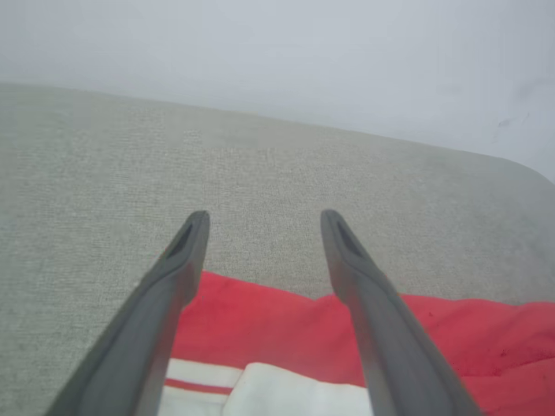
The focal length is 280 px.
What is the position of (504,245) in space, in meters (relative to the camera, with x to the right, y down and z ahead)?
(0.276, 0.045, 0.341)

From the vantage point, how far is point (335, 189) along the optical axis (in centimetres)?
33.1

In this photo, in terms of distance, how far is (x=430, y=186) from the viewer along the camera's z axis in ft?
1.288

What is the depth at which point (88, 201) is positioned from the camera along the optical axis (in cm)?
24.0

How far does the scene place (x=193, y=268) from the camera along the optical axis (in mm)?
82

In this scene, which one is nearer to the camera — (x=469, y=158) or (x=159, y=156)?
(x=159, y=156)

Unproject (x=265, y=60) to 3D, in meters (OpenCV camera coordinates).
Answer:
(-0.025, -0.286, 0.535)

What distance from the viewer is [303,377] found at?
0.178 m

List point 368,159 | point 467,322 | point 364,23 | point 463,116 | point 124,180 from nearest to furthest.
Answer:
point 467,322 → point 124,180 → point 368,159 → point 364,23 → point 463,116

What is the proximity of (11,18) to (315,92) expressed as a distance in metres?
0.555

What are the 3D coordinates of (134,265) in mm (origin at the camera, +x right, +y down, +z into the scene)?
(-107, 43, 211)

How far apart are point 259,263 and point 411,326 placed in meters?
0.181

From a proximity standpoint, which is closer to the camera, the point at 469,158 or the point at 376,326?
the point at 376,326

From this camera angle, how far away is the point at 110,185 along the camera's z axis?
0.257 metres

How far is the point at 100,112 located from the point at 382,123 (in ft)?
1.926

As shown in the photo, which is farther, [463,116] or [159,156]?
[463,116]

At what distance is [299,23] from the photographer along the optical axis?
0.496 meters

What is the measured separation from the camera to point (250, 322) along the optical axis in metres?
0.194

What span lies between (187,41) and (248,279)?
46.6cm

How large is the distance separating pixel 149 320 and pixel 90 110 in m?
0.375

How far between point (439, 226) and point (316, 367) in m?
0.235

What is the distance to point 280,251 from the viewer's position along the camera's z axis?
0.827 ft

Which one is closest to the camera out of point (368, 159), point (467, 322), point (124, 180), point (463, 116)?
point (467, 322)
